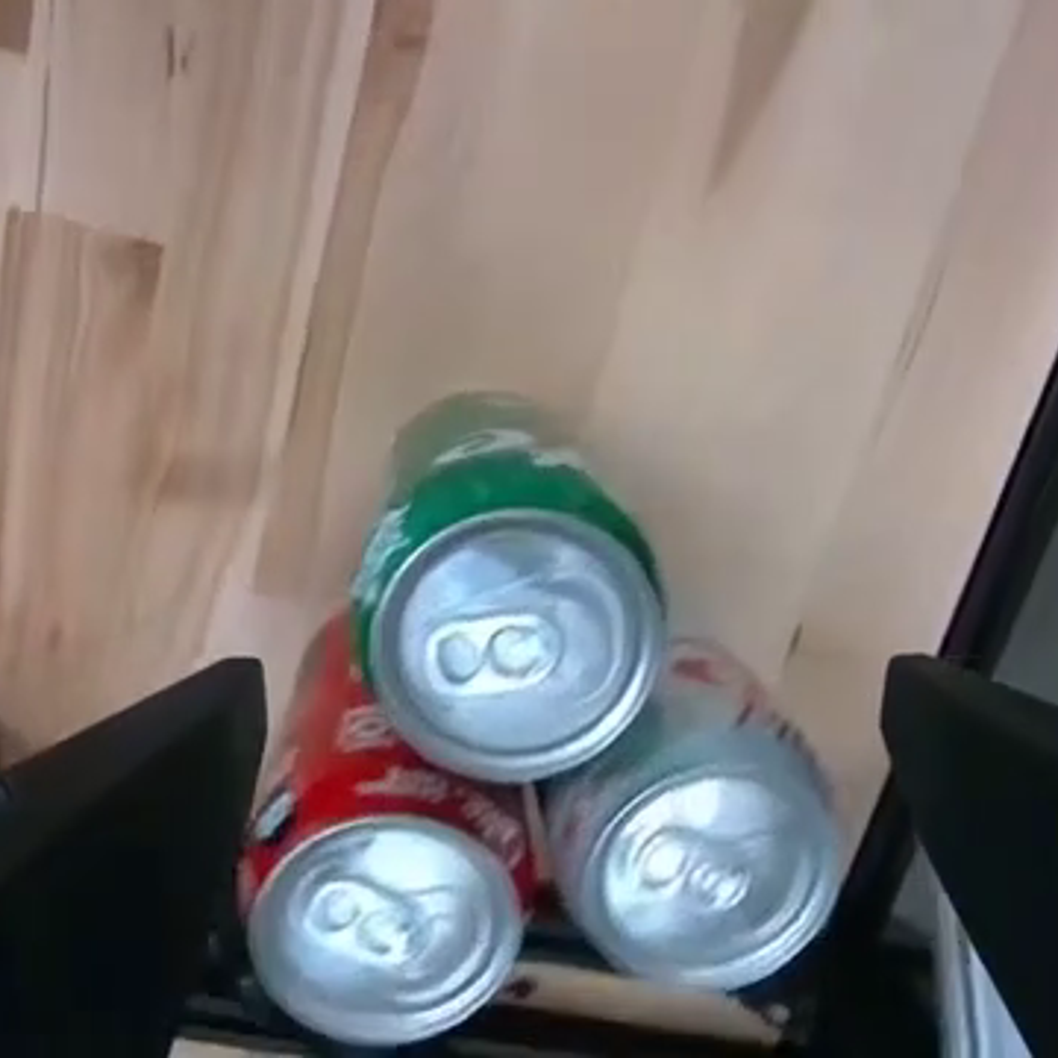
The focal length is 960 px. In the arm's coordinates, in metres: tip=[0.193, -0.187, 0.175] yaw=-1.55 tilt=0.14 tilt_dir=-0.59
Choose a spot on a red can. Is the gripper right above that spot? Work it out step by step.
Red can: pixel (389, 850)
Spot straight below the gripper: (521, 548)
Error right in the image: about -0.026 m
Error up in the image: about -0.063 m
Image right, in the arm's axes = (cos(yaw), sin(yaw)) = (cos(-1.55), sin(-1.55)) = (0.021, -1.000)
Image up, in the arm's axes = (-sin(yaw), cos(yaw)) = (1.000, 0.021)
Move = error right * image right + error up * image up = -0.026 * (0.021, -1.000) + (-0.063) * (1.000, 0.021) = (-0.064, 0.025) m
Goal = tip + move = (0.193, -0.187) + (-0.064, 0.025) = (0.129, -0.162) m
Length of the move = sqrt((-0.064)^2 + 0.025^2) = 0.069 m
Lined up (within 0.02 m)? 0.069 >= 0.02, so no
